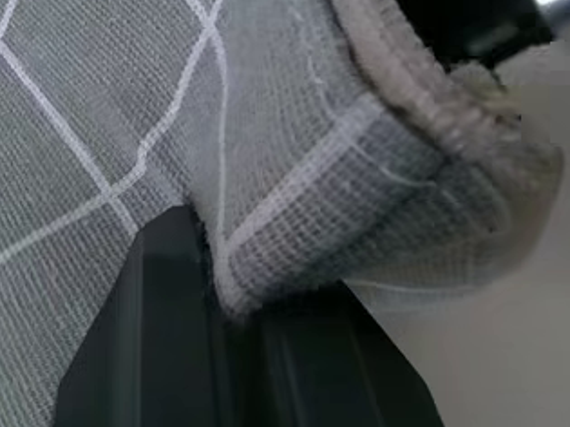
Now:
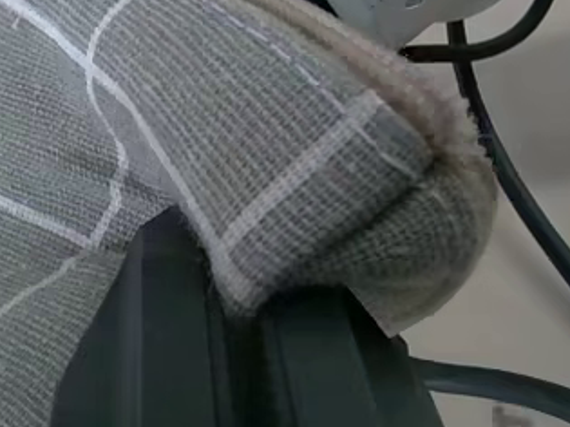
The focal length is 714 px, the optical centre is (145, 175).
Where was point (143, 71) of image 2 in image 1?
moved
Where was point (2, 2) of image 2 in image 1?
moved
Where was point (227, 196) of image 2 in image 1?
moved
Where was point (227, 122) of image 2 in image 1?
moved
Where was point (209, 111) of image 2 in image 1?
moved
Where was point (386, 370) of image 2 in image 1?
on the gripper
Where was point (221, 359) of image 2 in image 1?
on the gripper
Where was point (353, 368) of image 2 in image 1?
on the gripper
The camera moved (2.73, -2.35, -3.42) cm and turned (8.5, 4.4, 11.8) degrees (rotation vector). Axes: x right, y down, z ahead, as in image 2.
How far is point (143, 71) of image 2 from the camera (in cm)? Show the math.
In image 1: it moved, so can't triangulate
Depth by eye ≈ 9.2 cm
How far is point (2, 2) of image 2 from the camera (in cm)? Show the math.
In image 1: it moved, so can't triangulate
Depth by eye ≈ 11.9 cm
